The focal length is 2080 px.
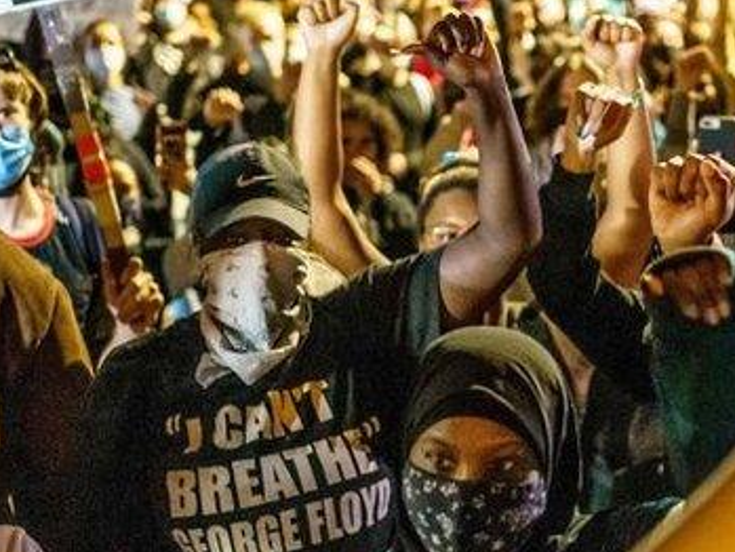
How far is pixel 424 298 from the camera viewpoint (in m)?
4.09

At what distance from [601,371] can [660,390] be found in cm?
130

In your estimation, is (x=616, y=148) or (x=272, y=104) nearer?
(x=616, y=148)

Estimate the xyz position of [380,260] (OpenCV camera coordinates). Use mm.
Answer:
(32, -39, 5172)

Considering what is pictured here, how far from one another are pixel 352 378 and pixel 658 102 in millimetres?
5692

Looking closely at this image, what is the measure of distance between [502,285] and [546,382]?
572 mm

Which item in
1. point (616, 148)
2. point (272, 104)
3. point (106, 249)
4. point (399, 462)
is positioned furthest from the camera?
point (272, 104)

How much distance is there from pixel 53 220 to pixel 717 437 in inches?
130

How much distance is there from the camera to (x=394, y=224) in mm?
7354

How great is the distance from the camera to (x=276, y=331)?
4019 mm

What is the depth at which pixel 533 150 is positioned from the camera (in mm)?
8638

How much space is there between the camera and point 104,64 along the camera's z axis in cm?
1204

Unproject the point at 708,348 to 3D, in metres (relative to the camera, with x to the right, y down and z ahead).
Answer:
(0.51, 0.11, 3.07)

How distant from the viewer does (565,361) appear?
4920 mm

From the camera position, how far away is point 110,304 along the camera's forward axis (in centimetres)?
551

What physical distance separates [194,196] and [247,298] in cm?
32

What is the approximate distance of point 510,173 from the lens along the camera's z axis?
405 centimetres

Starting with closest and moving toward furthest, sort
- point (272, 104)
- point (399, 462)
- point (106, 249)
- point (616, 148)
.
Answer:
point (399, 462), point (616, 148), point (106, 249), point (272, 104)

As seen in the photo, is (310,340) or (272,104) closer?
(310,340)

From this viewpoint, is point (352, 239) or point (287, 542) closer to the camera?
point (287, 542)

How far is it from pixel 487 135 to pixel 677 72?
484 cm

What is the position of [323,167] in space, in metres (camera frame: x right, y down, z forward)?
(-0.11, -0.27, 5.18)

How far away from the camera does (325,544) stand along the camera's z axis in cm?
389
